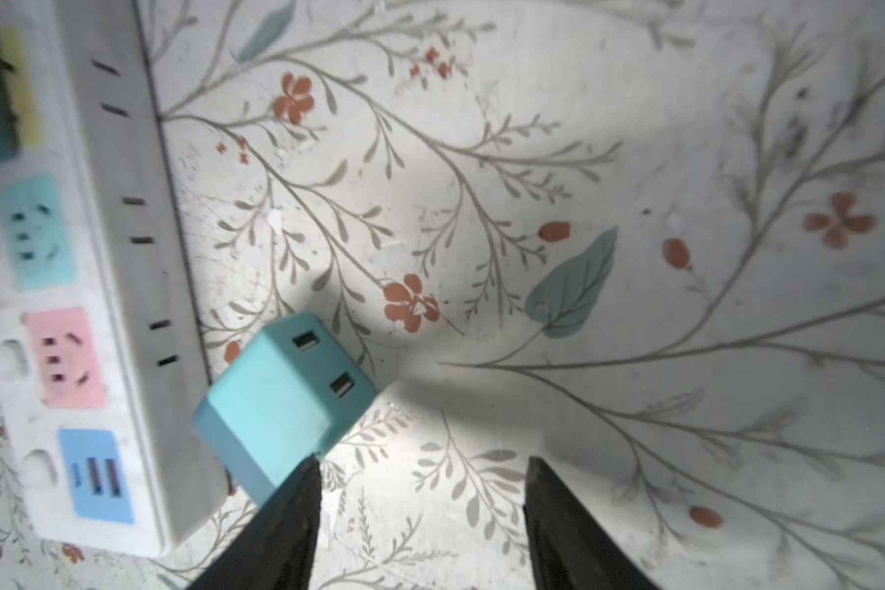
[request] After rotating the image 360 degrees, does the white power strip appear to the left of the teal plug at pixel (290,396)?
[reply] Yes
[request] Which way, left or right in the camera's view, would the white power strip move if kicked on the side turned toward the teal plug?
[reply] Left
